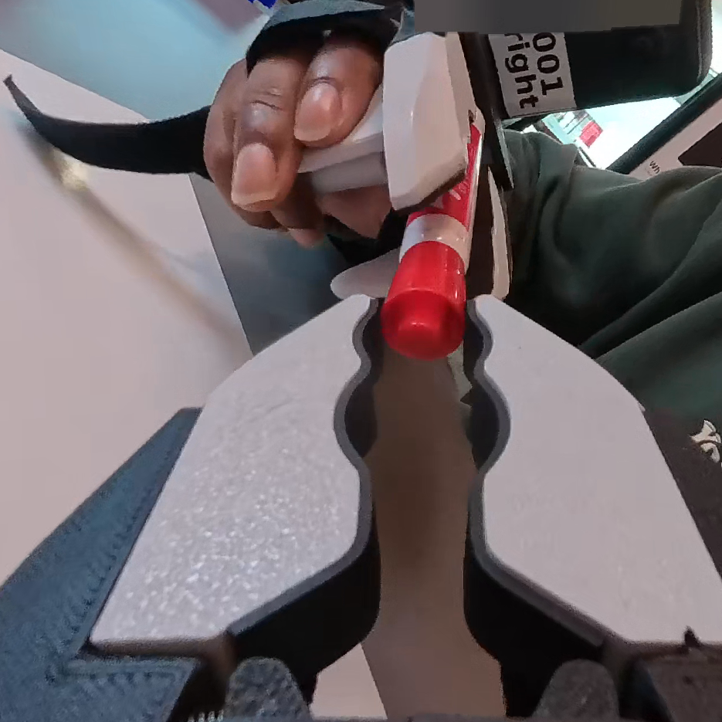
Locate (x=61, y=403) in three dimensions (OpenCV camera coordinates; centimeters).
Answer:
(-8.9, 1.2, 20.0)

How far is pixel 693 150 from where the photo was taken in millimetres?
746

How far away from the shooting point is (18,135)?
0.870 ft

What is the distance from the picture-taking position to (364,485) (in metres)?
0.082

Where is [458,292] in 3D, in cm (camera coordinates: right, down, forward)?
(2.1, -1.5, 12.9)

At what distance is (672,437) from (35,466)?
0.542 ft

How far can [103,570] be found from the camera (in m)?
0.074

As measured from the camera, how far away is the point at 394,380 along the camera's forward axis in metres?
0.350

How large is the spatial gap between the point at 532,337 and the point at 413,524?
0.186 metres

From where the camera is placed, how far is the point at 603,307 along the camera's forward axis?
1.457 ft

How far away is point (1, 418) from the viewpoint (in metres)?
0.185

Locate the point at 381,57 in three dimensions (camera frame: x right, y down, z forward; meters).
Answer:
(0.007, -0.089, 0.179)

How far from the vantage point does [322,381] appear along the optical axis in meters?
0.102

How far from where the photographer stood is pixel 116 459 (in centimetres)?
20.1

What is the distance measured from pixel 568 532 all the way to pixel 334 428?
1.41 inches

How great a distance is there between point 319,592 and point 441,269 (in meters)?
0.079
